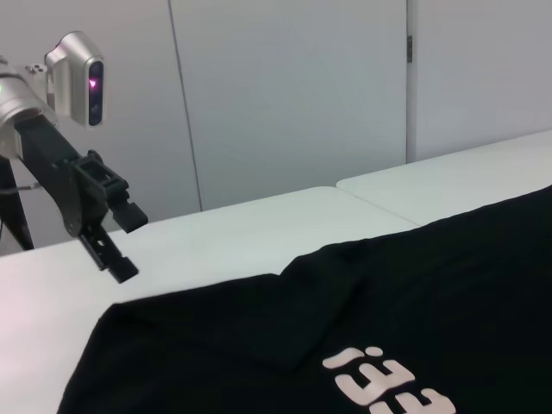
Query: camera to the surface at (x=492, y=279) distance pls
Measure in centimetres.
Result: 50.3
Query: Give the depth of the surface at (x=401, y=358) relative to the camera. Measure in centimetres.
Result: 40.4
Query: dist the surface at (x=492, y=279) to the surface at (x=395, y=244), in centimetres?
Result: 12.1
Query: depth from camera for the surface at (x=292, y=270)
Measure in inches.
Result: 21.1
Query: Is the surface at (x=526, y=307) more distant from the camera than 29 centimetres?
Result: Yep
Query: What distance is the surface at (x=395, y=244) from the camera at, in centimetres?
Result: 59.7
